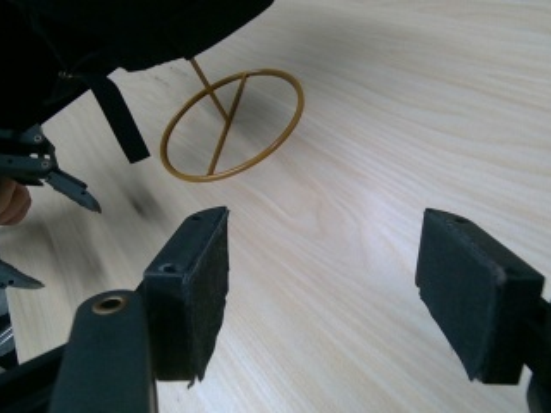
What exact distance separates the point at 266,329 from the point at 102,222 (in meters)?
0.216

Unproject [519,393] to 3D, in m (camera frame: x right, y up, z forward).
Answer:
(0.114, -0.087, 0.169)

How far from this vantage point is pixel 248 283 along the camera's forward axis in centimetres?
26.1

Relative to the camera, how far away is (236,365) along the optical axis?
0.754ft

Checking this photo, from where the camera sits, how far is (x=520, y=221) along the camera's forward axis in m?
0.214

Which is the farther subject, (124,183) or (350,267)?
(124,183)

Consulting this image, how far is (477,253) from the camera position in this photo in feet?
0.244

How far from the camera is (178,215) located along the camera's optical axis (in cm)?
33.0

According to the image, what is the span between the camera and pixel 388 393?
0.622 feet

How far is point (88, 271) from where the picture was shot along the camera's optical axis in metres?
0.332

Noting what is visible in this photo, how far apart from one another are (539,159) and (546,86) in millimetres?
68

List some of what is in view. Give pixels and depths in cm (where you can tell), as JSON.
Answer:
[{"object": "ring", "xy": [233, 124]}, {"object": "hat", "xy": [95, 33], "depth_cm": 24.1}]

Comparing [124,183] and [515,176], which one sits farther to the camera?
[124,183]

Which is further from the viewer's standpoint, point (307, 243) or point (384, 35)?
point (384, 35)

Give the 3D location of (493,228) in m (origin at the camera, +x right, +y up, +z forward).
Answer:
(0.130, -0.013, 0.218)

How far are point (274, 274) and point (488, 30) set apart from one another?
11.06 inches

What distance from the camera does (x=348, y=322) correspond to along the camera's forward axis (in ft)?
0.718

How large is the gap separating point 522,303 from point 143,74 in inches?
21.84
